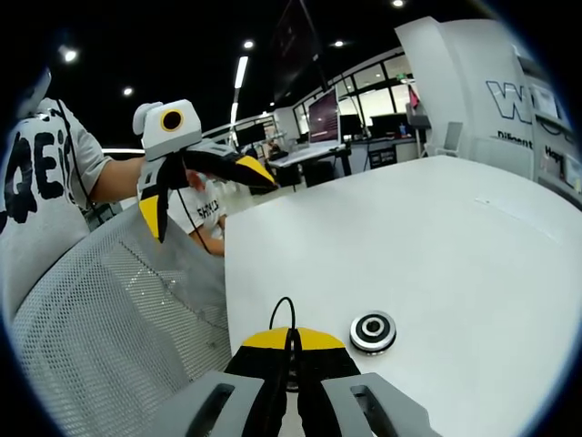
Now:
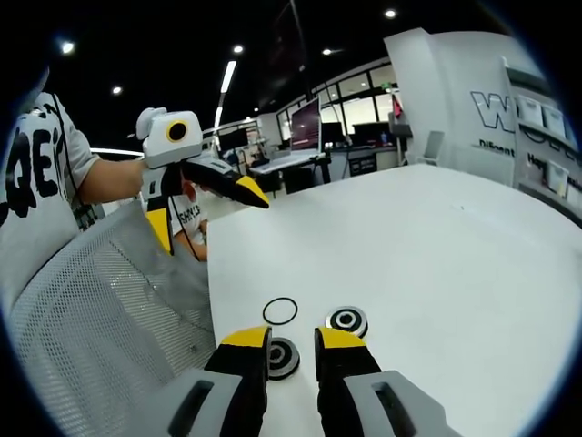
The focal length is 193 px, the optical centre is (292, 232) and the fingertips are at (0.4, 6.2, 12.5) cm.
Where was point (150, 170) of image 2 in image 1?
[149, 162]
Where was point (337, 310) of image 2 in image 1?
[364, 316]
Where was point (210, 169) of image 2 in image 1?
[209, 154]
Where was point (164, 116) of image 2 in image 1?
[158, 108]
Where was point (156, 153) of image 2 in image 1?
[153, 144]
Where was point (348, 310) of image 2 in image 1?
[376, 316]
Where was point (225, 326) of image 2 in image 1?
[243, 328]
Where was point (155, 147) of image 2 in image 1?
[151, 138]
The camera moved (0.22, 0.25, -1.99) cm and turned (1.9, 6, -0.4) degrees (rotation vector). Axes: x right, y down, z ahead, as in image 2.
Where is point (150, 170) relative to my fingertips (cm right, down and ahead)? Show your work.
In image 1: (149, 162)
Lens distortion: too large to triangulate
Depth by eye ≈ 18.3 cm
Right of the camera ≈ -17.7 cm
Down from the camera ≈ -7.7 cm
From the fingertips = (right, down, depth) - fingertips = (-17.7, -7.7, 18.3) - (0.4, 6.2, 12.5) = (-18.1, -13.9, 5.8) cm
Is that point where the fingertips would close? no
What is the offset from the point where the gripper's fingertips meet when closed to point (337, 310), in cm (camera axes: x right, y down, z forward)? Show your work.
In image 1: (364, 316)
Lens distortion: too large to triangulate
Depth by eye ≈ 18.4 cm
Right of the camera ≈ 4.6 cm
Down from the camera ≈ 8.1 cm
From the fingertips = (right, down, depth) - fingertips = (4.6, 8.1, 18.4) - (0.4, 6.2, 12.5) = (4.2, 1.9, 5.9) cm
Is that point where the fingertips would close? no
